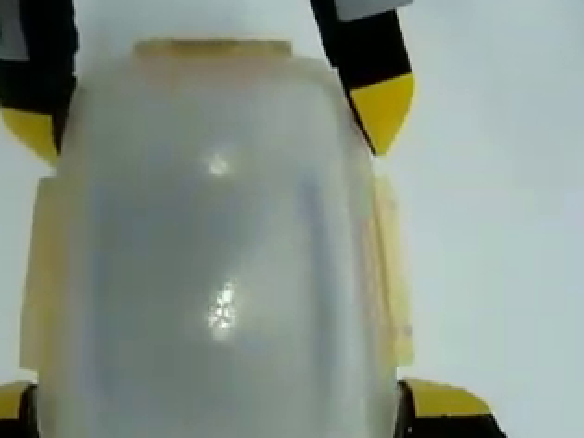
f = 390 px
Operator: What's the distance to the surface at x=549, y=268 from the camera position? Round it.
Robot: 9 inches
Operator: At what distance from the camera does the surface at x=286, y=30 appear? Round it.
Robot: 10 inches
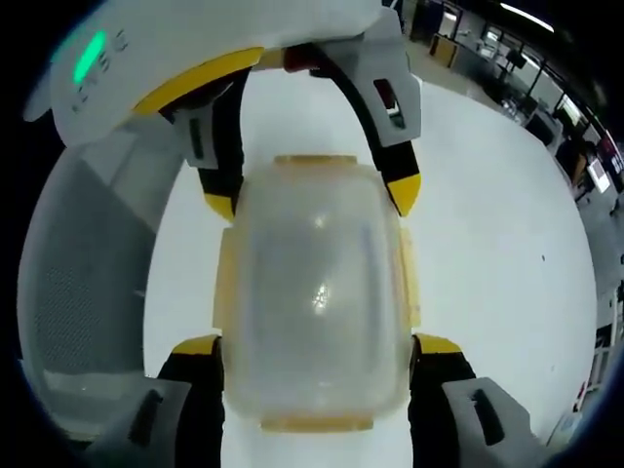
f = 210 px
Operator: What's the distance to the surface at x=375, y=237 from the camera position? Round it.
Robot: 5 inches
Operator: At what distance from the camera does the surface at x=211, y=332 appear? Round it.
Robot: 6 inches
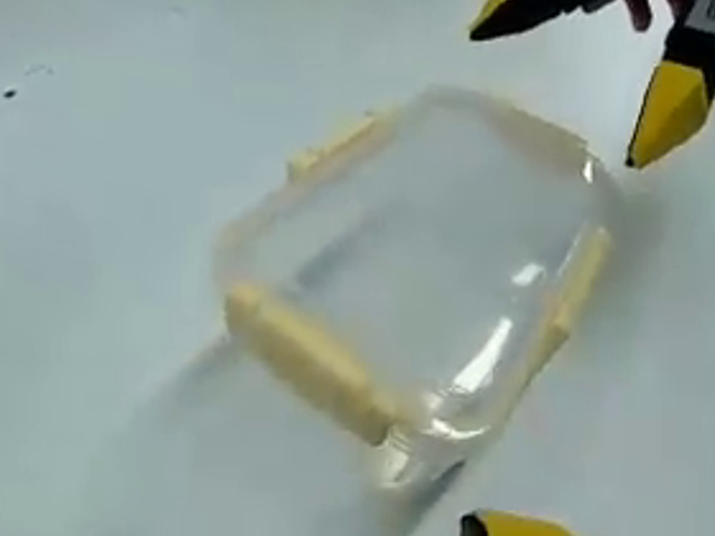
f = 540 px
Operator: What's the distance to the surface at x=483, y=458 from the camera position? Round it.
Robot: 8 inches
Operator: At what distance from the camera does the surface at x=460, y=496 appear? Round it.
Robot: 8 inches
